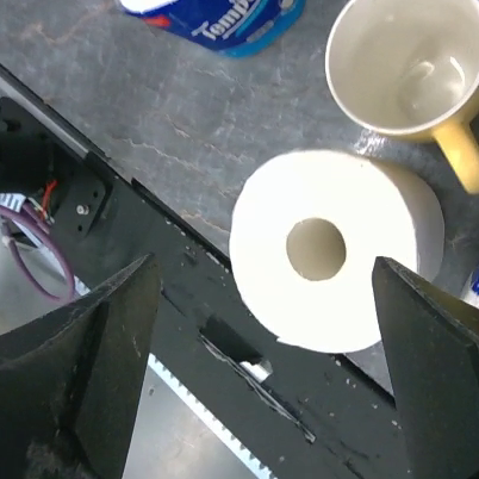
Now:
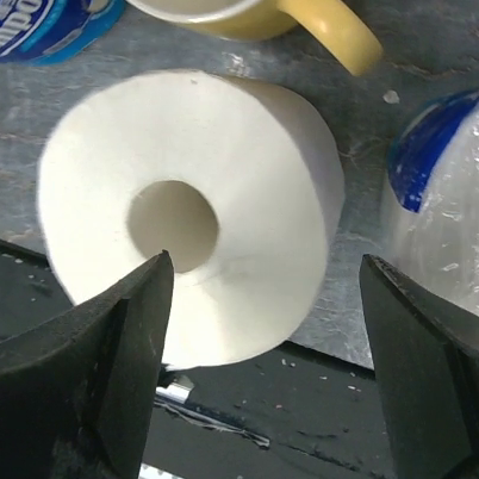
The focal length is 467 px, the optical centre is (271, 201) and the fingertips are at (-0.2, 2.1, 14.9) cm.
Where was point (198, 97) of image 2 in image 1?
[361, 175]
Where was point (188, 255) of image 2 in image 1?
[319, 270]
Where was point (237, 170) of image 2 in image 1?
[370, 228]
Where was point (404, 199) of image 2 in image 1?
[473, 284]
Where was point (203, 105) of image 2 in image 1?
[362, 181]
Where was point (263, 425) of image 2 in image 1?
[315, 424]
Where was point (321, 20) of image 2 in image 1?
[456, 151]
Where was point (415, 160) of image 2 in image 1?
out of view
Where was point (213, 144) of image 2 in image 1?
[360, 207]
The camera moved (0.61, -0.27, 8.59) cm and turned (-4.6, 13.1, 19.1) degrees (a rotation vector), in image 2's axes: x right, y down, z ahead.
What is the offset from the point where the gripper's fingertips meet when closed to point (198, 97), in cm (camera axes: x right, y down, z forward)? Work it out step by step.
Same point in image 1: (361, 175)
Lens distortion: small
Without the rotation = (361, 175) rotated by (4.6, -13.1, -19.1) degrees = (236, 128)
Parallax in x = 236 − 198 = 38 px
Pixels from centre = 236 − 271 = -35 px
Depth = (focal length × move right − pixels from centre × move ahead) / parallax = (467 × 0.61 − (-35) × 8.59) / 38 = (284.87 − (-300.65)) / 38 = 585.52 / 38 = 15.4 cm
Right of the camera = (x − centre x) × depth / focal length = (198 − 271) × 15.4 / 467 = -2.4 cm
Down from the camera = (y − centre y) × depth / focal length = (97 − 201) × 15.4 / 467 = -3.4 cm
Offset = (right, down, depth) − fingertips = (-2.4, -3.4, 15.4) − (-0.2, 2.1, 14.9) = (-2.2, -5.5, 0.5) cm
Between the fingers? no
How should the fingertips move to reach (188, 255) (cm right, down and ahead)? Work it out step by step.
Same point in image 1: (319, 270)
Lens distortion: small
Without the rotation = (319, 270) rotated by (4.6, -13.1, -19.1) degrees = (227, 231)
Parallax in x = 227 − 188 = 39 px
Pixels from centre = 227 − 271 = -44 px
Depth = (focal length × move right − pixels from centre × move ahead) / parallax = (467 × 0.61 − (-44) × 8.59) / 39 = (284.87 − (-377.96)) / 39 = 662.83 / 39 = 17.0 cm
Right of the camera = (x − centre x) × depth / focal length = (188 − 271) × 17.0 / 467 = -3.0 cm
Down from the camera = (y − centre y) × depth / focal length = (255 − 201) × 17.0 / 467 = 2.0 cm
Offset = (right, down, depth) − fingertips = (-3.0, 2.0, 17.0) − (-0.2, 2.1, 14.9) = (-2.8, -0.1, 2.1) cm
Between the fingers? maybe
